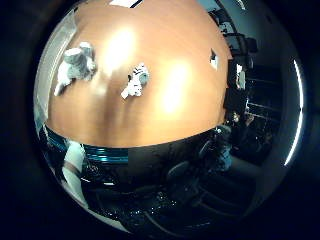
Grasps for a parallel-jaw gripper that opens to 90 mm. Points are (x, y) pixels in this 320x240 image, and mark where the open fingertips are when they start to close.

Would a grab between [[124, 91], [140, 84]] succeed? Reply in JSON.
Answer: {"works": false, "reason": "too_narrow"}

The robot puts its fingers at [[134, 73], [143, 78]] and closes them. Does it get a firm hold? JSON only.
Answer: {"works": false, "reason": "too_narrow"}

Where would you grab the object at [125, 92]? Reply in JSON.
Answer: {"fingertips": [[128, 77], [144, 86]]}

